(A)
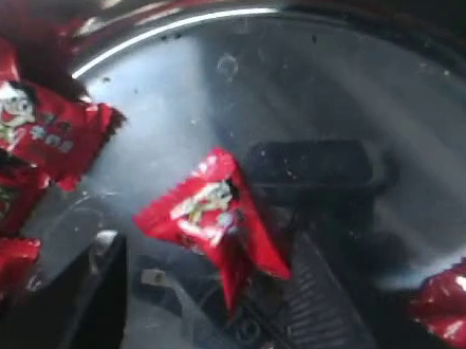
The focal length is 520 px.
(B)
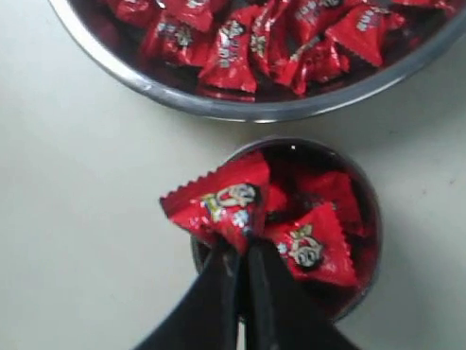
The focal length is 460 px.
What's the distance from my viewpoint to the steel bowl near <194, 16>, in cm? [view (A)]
Looks like 14.3 cm.
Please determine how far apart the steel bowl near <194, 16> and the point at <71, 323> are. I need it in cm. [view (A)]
The distance is about 9.3 cm.
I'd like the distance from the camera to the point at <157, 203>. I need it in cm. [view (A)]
I'd estimate 14.7 cm.
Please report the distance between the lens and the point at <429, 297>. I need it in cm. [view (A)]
13.5 cm.
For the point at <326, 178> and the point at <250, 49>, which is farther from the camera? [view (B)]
It would be the point at <250, 49>.
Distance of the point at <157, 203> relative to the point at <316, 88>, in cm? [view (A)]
5.4 cm or so.
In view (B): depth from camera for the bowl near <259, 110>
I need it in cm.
Depth: 20.0 cm.
